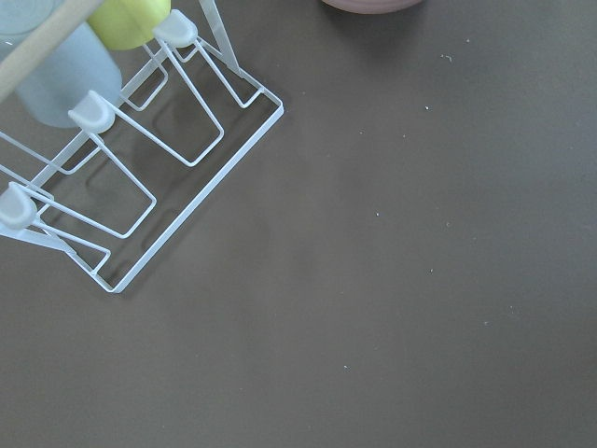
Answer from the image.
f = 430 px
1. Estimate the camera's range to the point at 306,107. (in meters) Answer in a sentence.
Along the camera's viewing axis, the point at 306,107 is 0.408 meters out.
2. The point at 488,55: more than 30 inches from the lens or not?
No.
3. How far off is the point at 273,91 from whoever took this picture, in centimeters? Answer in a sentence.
From where the picture was taken, the point at 273,91 is about 41.4 centimeters away.
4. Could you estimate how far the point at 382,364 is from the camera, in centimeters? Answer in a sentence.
The estimated depth of the point at 382,364 from the camera is 35.9 centimeters.
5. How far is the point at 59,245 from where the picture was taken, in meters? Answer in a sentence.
From the lens, the point at 59,245 is about 0.375 meters away.
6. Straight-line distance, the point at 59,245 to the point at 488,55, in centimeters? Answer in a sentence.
The distance from the point at 59,245 to the point at 488,55 is 42.5 centimeters.
